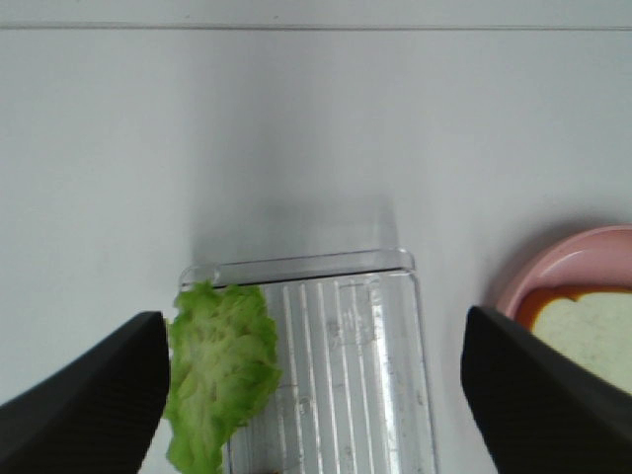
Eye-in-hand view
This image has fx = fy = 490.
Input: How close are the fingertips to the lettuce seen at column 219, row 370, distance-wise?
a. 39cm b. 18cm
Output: b
